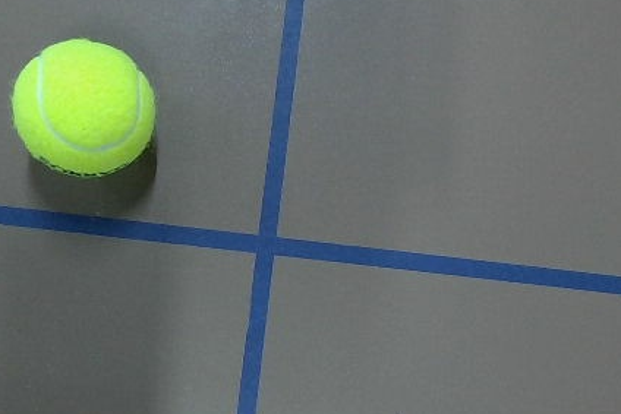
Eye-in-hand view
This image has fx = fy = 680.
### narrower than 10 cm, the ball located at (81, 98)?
yep

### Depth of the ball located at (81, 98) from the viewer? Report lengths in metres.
0.311

